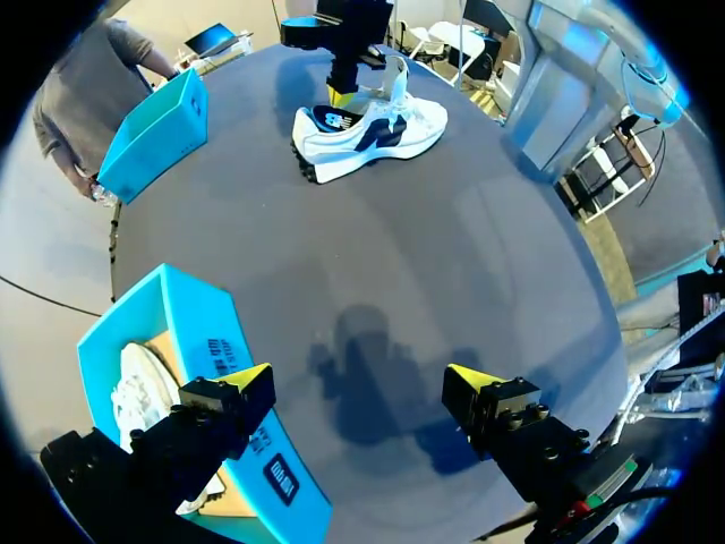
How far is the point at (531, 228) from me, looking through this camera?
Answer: approximately 33.7 cm
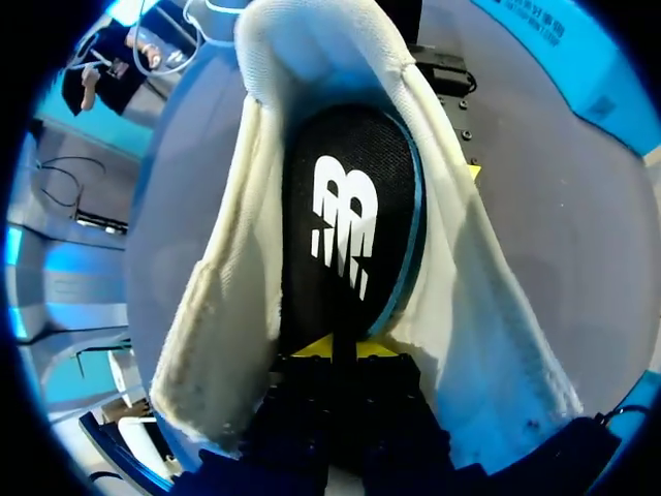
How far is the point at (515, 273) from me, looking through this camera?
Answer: approximately 11.3 cm
